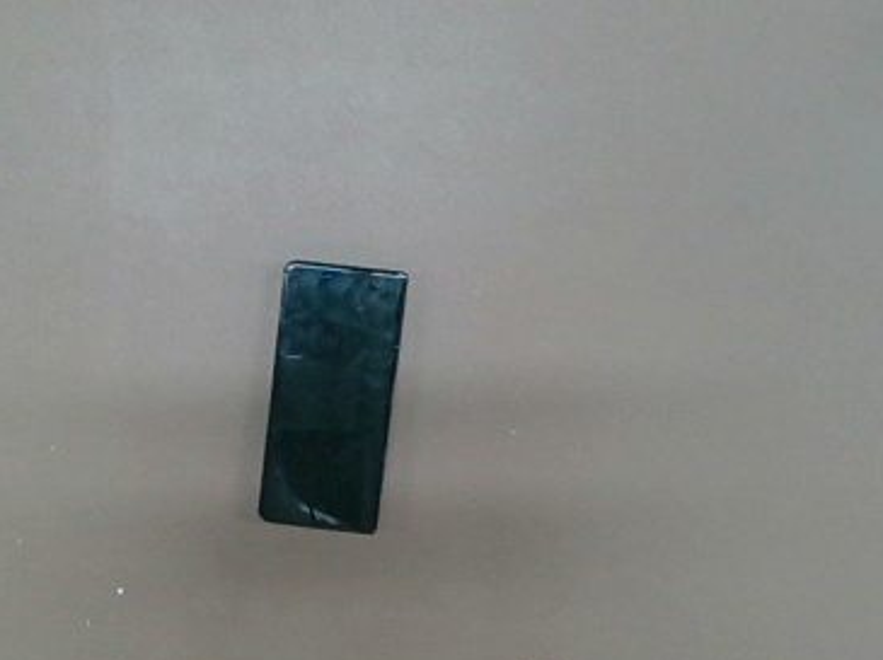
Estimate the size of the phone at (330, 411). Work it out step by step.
Physical size ≈ 15.8 cm
Edges: (318, 528), (346, 266)
Apparent size = √((346 - 318)² + (528 - 266)²) = 263 px
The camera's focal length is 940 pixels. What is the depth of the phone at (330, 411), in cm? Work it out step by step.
Depth = focal length × physical size / apparent size = 940 × 15.8 / 263 = 56.5 cm
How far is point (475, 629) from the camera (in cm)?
57.9
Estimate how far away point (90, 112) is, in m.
0.54
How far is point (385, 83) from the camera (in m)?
0.54
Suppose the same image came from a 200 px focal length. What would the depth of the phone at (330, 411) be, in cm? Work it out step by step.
Depth = focal length × physical size / apparent size = 200 × 15.8 / 263 = 12.0 cm
